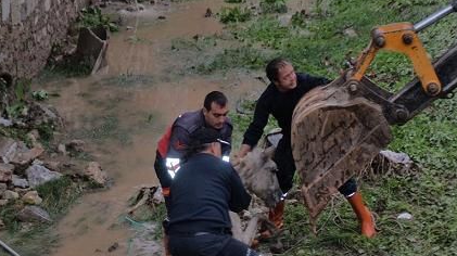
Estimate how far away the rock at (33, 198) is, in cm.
769.5
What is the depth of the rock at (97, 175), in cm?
822.7
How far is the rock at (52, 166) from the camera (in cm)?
844.5
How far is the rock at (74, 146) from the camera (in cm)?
900.8
